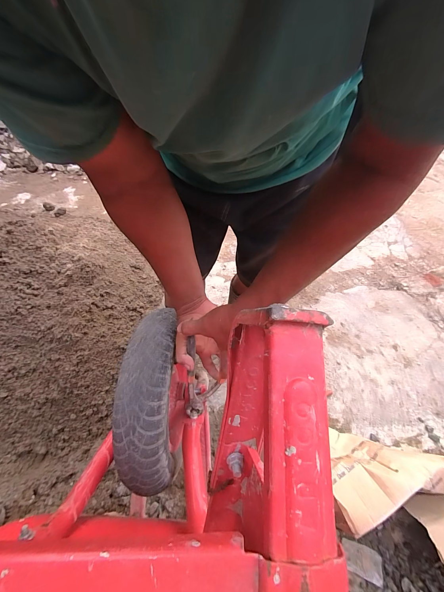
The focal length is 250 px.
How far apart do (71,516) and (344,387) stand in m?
0.835

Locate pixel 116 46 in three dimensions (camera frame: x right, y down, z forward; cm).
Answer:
(-6.4, -15.3, 15.1)

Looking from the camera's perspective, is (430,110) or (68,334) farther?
(68,334)

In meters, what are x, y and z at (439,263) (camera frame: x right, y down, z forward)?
(1.056, -0.159, 1.198)

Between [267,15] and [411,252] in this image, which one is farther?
[411,252]

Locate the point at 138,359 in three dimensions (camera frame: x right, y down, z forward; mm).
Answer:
(-133, 101, 392)

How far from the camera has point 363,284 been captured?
3.887 feet

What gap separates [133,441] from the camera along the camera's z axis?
14.00 inches

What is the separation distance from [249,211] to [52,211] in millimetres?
1556

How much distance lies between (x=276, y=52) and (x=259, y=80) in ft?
0.057

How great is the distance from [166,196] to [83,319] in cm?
66.6

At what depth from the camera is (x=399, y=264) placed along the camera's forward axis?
48.90 inches

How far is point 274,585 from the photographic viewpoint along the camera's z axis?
11.0cm

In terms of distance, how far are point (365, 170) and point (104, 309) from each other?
2.978 ft

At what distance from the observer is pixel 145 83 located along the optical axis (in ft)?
0.568

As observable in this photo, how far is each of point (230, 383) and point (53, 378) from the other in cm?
82.5

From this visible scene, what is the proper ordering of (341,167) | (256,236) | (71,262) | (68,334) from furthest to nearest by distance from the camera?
(71,262), (68,334), (256,236), (341,167)

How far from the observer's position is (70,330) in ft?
2.691

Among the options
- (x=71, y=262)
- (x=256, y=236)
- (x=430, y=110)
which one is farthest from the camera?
(x=71, y=262)

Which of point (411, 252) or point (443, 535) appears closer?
point (443, 535)

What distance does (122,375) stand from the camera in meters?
0.385

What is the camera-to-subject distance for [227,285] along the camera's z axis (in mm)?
1193

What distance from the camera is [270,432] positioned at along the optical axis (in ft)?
0.429
